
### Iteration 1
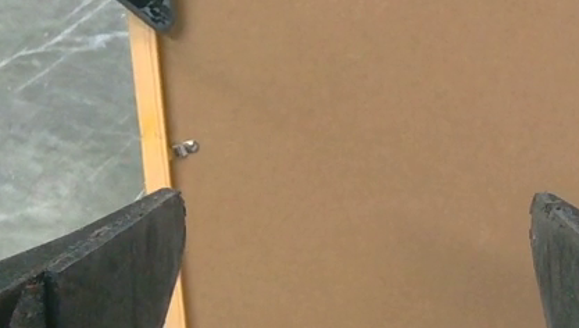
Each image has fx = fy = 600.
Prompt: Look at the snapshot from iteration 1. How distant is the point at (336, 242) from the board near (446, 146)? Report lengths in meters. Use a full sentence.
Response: In the real scene, the board near (446, 146) and the point at (336, 242) are separated by 0.094 m, point to point.


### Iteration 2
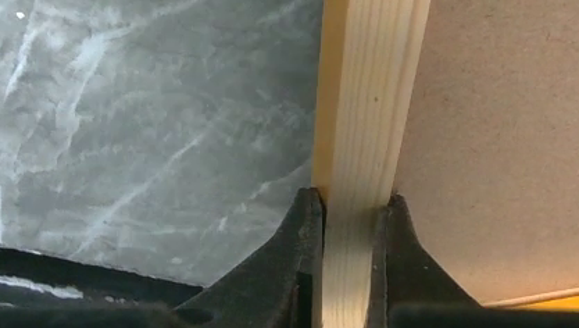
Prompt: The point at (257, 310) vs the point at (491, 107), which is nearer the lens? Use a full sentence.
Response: Of the two, the point at (257, 310) and the point at (491, 107), the one nearest the camera is the point at (257, 310).

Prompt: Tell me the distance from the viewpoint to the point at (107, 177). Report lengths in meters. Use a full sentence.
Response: From the lens, the point at (107, 177) is about 0.166 m away.

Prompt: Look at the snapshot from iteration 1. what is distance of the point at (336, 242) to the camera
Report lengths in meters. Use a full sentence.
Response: From the lens, the point at (336, 242) is about 0.392 m away.

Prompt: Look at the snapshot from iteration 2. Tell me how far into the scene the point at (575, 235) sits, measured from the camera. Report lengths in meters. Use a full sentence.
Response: The point at (575, 235) has a depth from the camera of 0.188 m.


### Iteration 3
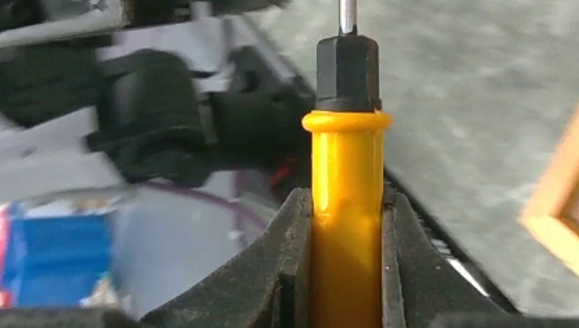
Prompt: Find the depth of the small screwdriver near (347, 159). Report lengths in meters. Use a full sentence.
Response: From where the picture was taken, the small screwdriver near (347, 159) is about 0.122 m away.

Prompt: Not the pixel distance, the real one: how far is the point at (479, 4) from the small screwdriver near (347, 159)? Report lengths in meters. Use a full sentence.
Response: The straight-line distance between the point at (479, 4) and the small screwdriver near (347, 159) is 0.248 m.

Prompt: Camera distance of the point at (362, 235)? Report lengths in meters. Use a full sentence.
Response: The estimated depth of the point at (362, 235) from the camera is 0.120 m.

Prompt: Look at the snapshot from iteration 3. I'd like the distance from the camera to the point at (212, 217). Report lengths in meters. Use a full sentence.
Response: The z-distance from the camera to the point at (212, 217) is 0.626 m.

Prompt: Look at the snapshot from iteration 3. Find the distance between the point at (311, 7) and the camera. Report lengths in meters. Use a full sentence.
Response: Looking through the camera, the point at (311, 7) is about 0.478 m away.


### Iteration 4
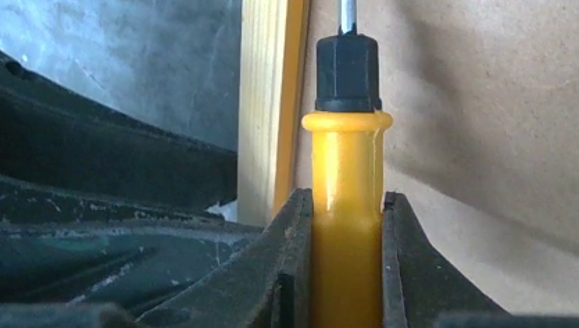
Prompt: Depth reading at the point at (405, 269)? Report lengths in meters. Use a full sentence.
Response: From the lens, the point at (405, 269) is about 0.092 m away.

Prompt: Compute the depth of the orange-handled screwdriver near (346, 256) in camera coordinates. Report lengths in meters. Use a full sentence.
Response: Relative to the camera, the orange-handled screwdriver near (346, 256) sits at a depth of 0.121 m.

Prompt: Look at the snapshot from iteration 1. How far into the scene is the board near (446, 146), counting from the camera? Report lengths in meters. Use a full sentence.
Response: The distance between the lens and the board near (446, 146) is 0.375 m.


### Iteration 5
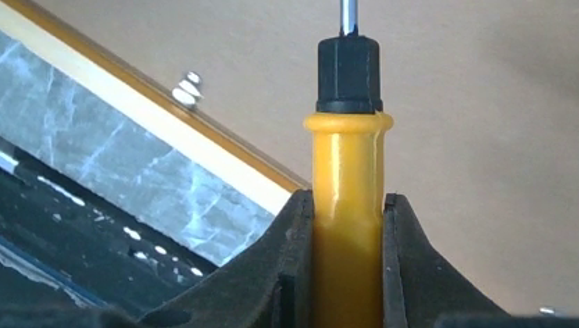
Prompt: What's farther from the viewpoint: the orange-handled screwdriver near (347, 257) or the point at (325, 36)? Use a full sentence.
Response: Of the two, the orange-handled screwdriver near (347, 257) and the point at (325, 36), the farther is the point at (325, 36).

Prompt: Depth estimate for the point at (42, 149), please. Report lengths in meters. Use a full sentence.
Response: The point at (42, 149) is at a depth of 0.344 m.

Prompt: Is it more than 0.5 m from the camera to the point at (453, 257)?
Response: nope

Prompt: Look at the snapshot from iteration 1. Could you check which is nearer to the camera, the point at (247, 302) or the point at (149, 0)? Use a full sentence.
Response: In the comparison between the point at (247, 302) and the point at (149, 0), the closer to the camera is the point at (149, 0).

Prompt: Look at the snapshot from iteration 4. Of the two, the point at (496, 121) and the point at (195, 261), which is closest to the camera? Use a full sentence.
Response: Between the point at (496, 121) and the point at (195, 261), the lens is nearest to the point at (496, 121).

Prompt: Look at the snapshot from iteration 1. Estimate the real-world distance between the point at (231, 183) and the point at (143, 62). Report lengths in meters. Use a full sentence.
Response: Measured point to point, the point at (231, 183) and the point at (143, 62) are 0.089 m apart.

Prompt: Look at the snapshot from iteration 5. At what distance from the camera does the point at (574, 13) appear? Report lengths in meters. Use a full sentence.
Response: The point at (574, 13) has a depth from the camera of 0.187 m.

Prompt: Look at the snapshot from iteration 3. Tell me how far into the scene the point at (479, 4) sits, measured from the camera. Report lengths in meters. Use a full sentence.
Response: The camera is separated from the point at (479, 4) by 0.331 m.

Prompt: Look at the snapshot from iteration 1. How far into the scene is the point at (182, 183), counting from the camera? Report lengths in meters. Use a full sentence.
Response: The camera is separated from the point at (182, 183) by 0.384 m.

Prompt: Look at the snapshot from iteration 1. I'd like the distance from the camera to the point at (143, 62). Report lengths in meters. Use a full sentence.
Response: The camera is separated from the point at (143, 62) by 0.362 m.

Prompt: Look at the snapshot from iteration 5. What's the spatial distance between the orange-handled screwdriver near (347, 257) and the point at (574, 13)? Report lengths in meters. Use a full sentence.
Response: The distance separating the orange-handled screwdriver near (347, 257) and the point at (574, 13) is roughly 0.139 m.

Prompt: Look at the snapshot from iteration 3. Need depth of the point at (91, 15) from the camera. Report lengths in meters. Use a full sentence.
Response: The depth of the point at (91, 15) is 0.154 m.

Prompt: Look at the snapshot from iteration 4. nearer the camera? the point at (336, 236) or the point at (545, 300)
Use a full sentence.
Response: Looking at the point at (336, 236) and the point at (545, 300), the camera sits closer to the point at (336, 236).

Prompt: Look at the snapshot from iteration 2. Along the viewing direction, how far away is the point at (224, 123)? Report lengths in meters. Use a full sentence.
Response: The camera is separated from the point at (224, 123) by 0.162 m.

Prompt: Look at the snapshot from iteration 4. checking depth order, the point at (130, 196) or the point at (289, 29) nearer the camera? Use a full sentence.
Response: Of the point at (289, 29) and the point at (130, 196), the one nearer the lens is the point at (289, 29).

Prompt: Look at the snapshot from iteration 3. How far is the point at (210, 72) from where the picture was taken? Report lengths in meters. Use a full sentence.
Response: The point at (210, 72) lies at roughly 0.617 m from the camera.

